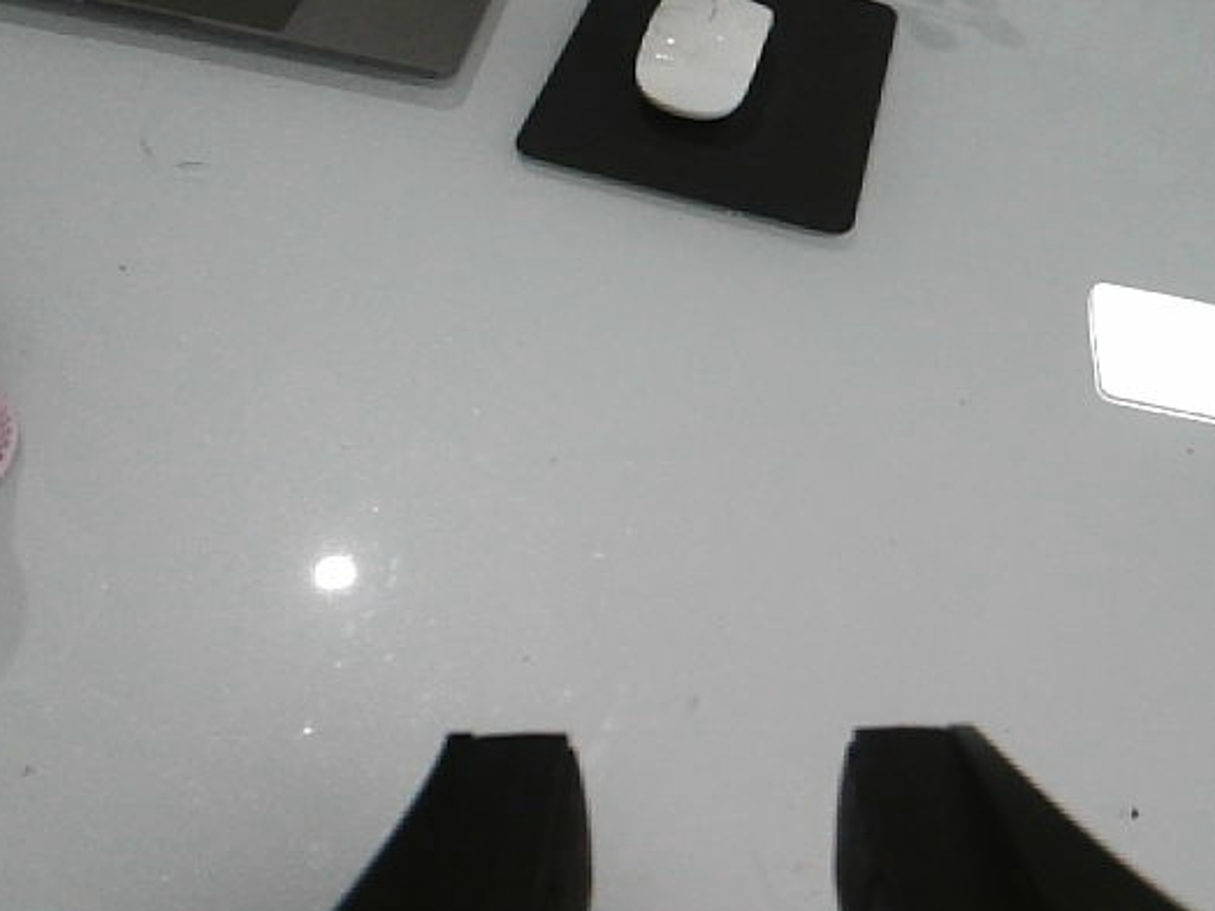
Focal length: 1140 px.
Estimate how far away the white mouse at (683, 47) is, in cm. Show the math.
Actual size ≈ 5.8 cm
Endpoints: (644, 34), (754, 71)
Apparent size = √((754 − 644)² + (71 − 34)²) = 116 px
Distance from the camera = focal length × actual size ÷ apparent size = 1140 × 5.8 ÷ 116 = 57.0 cm
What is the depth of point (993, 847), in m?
0.095
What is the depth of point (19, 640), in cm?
36.3
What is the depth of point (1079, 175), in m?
0.591
